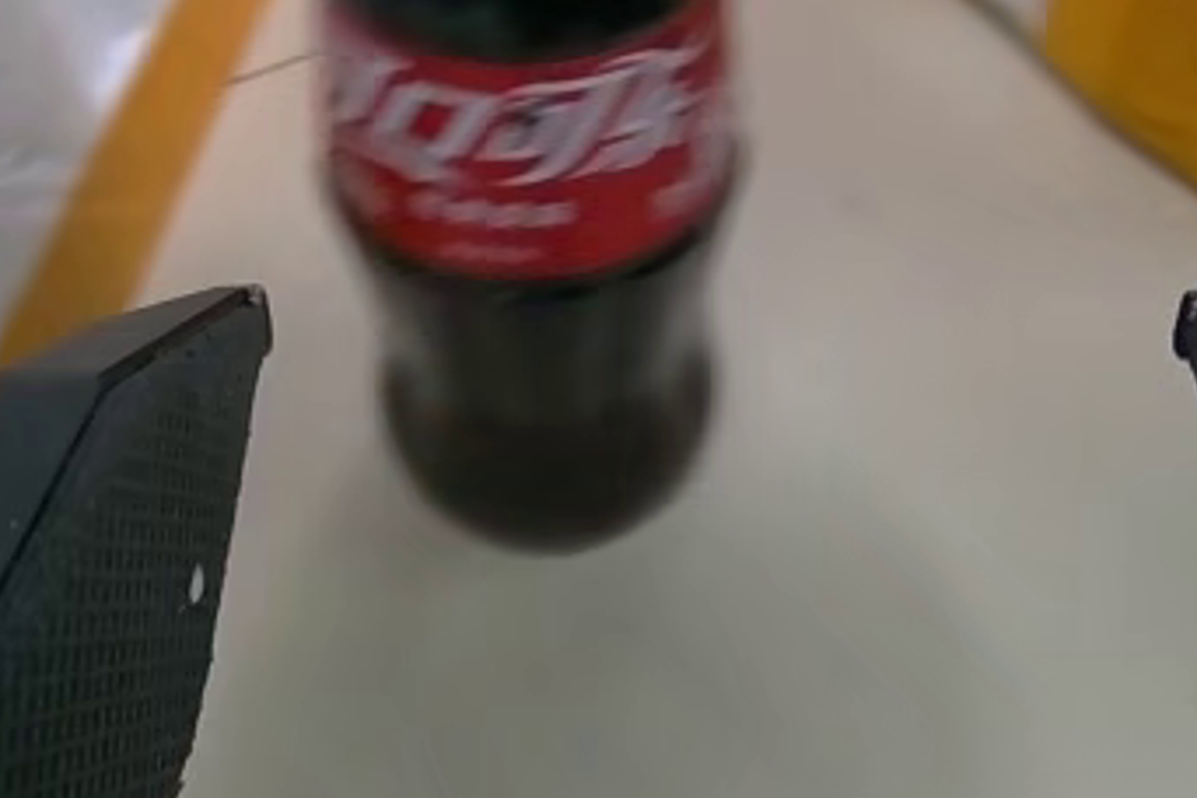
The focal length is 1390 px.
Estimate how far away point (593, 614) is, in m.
0.215
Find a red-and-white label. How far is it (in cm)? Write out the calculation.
Position in the image: (565, 169)
Edge pixels: (331, 146), (733, 128)
Size in the image = √((733 - 331)² + (146 - 128)²) = 402 px
Real size ≈ 4.8 cm
Distance from the camera = focal length · real size / size in the image = 1390 · 4.8 / 402 = 16.6 cm
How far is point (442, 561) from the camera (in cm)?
22.0
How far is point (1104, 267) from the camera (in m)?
0.255
